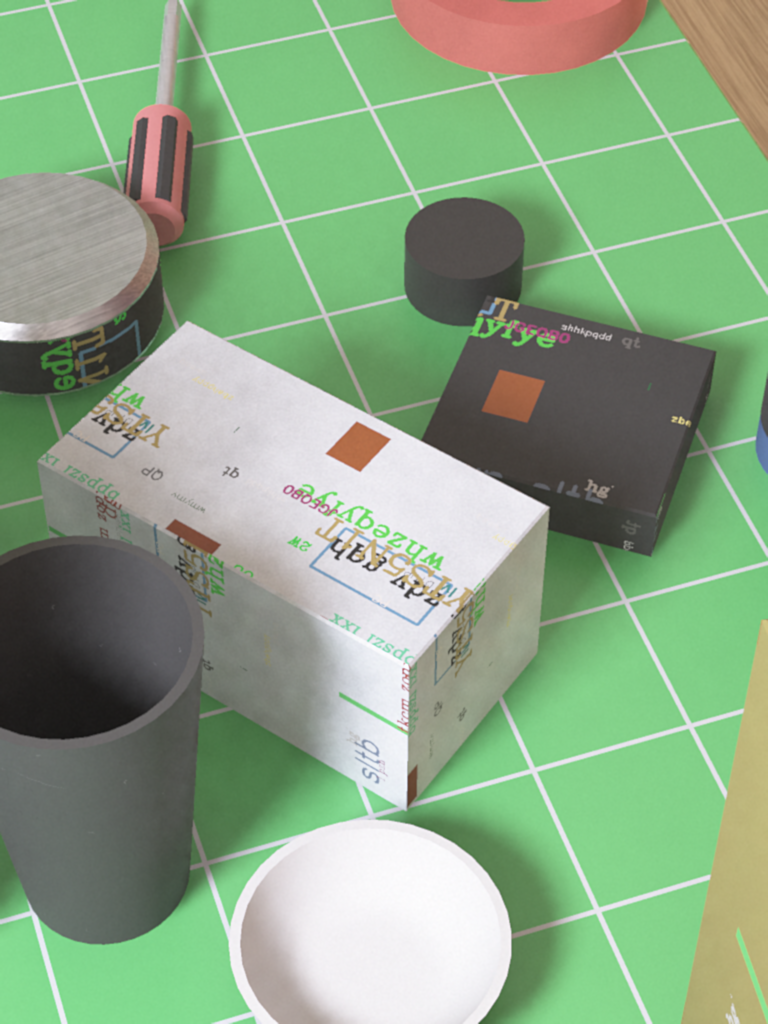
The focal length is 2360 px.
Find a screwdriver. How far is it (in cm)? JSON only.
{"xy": [162, 145], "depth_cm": 87.4}
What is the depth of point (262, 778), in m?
0.719
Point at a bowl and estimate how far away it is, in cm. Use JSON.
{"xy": [370, 930], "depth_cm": 67.9}
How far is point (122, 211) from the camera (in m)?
0.833
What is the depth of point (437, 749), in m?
0.708
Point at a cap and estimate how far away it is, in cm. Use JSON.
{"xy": [462, 258], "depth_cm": 83.4}
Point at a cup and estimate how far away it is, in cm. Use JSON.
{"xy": [84, 679], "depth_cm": 66.9}
